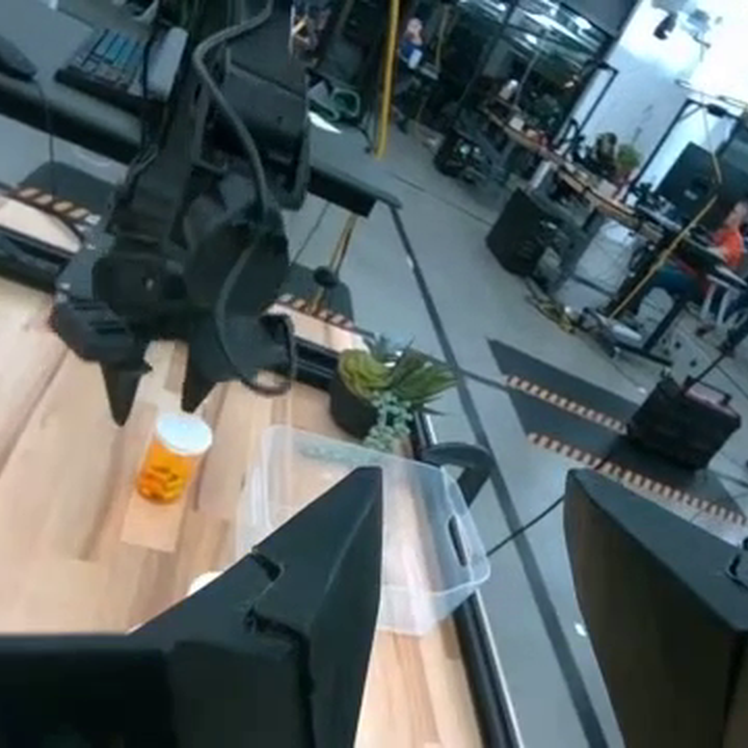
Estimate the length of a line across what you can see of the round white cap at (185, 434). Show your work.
Physical span ≈ 4.1 cm
Edge pixels: (156, 434), (210, 434)
Apparent span = 210 - 156 = 54 px
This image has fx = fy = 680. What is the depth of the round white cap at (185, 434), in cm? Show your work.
Depth = focal length · physical span / apparent span = 680 · 4.1 / 54 = 51.6 cm
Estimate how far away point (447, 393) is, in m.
3.101
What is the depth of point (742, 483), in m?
4.106
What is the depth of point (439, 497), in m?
0.646
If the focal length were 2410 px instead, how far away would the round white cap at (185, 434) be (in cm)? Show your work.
Depth = focal length · physical span / apparent span = 2410 · 4.1 / 54 = 183.0 cm
